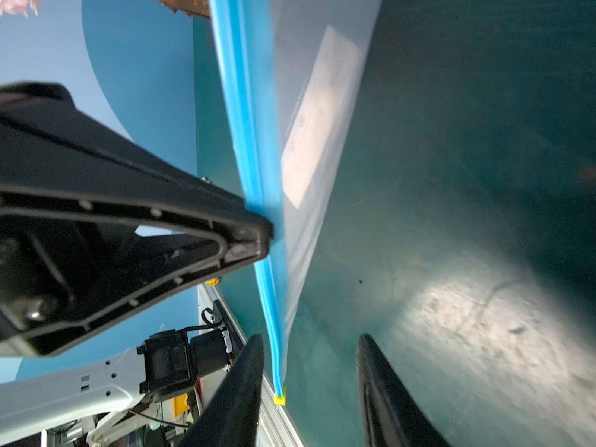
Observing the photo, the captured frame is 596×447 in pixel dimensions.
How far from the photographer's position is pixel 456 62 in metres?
0.116

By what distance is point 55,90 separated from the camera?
8.7 centimetres

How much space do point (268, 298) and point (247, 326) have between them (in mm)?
348

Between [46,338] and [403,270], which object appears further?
[403,270]

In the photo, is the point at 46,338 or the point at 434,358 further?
the point at 434,358

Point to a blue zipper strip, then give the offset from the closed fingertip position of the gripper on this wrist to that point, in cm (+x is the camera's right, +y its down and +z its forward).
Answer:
[248, 116], offset (-1.6, -7.2, -3.2)

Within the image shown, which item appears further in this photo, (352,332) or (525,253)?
(352,332)

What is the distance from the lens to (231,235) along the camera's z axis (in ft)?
0.271

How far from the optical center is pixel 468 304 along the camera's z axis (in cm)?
12.4

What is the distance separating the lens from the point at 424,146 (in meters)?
0.134

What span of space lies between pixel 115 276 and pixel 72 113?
0.051m

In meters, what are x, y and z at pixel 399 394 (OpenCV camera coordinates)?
(0.025, 0.039, 0.063)

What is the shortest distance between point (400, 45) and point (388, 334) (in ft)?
0.546

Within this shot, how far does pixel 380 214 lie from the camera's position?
6.42 inches

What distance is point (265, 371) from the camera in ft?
1.190

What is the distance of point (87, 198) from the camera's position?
2.74 inches

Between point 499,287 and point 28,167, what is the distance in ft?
0.558

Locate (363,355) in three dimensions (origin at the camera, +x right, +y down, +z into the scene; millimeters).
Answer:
(22, 41, 86)
